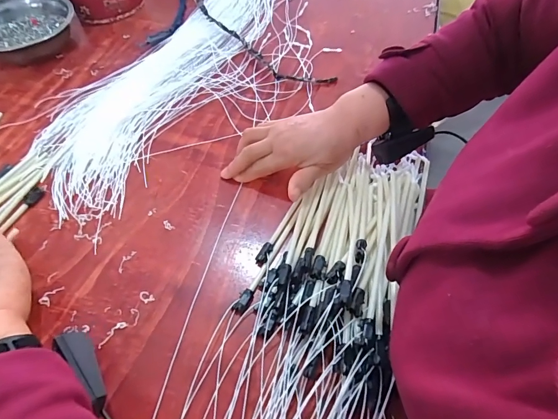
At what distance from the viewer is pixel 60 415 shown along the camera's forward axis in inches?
7.93

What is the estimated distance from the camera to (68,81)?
0.519 meters

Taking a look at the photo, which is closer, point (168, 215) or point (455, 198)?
point (455, 198)

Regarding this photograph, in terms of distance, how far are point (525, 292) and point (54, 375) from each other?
277 millimetres

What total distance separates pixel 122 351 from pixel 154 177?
201mm

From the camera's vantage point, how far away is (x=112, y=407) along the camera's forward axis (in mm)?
304

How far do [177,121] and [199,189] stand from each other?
12.2 centimetres

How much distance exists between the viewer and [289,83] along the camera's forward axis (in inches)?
20.85

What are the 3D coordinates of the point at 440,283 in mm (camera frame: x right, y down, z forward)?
(94, 43, 210)

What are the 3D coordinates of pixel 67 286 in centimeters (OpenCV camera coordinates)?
(-21.9, 7.9, 35.9)

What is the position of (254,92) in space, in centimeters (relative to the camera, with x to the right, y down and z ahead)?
(-3.7, -17.5, 52.0)

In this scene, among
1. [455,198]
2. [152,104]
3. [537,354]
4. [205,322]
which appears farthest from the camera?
[152,104]

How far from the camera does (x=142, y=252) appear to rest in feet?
1.254

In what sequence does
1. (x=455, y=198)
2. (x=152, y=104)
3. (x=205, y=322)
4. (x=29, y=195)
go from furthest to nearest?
(x=152, y=104), (x=29, y=195), (x=205, y=322), (x=455, y=198)

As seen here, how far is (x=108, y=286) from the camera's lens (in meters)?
0.360

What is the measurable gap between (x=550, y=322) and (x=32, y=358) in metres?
0.295

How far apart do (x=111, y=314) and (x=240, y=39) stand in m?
0.455

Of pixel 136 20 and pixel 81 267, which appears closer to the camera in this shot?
pixel 81 267

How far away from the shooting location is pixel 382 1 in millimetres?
674

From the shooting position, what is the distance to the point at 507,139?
0.236 meters

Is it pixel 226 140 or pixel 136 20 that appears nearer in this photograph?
pixel 226 140

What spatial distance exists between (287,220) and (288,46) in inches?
13.18

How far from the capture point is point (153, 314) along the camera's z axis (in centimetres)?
34.8
